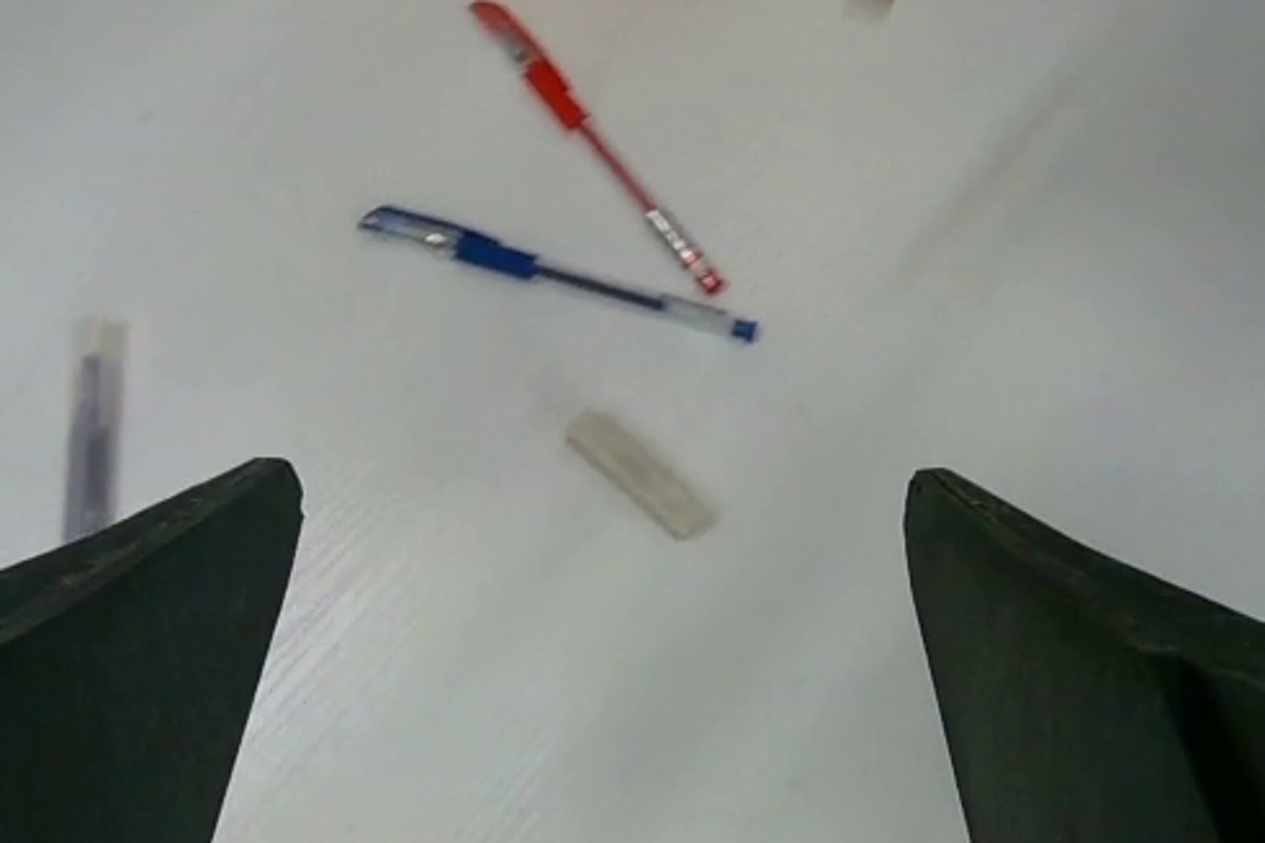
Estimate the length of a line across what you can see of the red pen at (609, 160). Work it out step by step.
True size ≈ 14.8 cm
Endpoints: (482, 1), (715, 292)
Size in the image = √((715 − 482)² + (292 − 1)²) = 373 px
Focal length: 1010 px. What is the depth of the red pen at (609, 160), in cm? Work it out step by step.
Depth = focal length × true size ÷ size in the image = 1010 × 14.8 ÷ 373 = 40.1 cm
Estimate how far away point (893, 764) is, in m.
0.34
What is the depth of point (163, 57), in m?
0.38
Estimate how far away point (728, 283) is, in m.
0.38
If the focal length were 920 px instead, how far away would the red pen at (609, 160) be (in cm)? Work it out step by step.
Depth = focal length × true size ÷ size in the image = 920 × 14.8 ÷ 373 = 36.5 cm
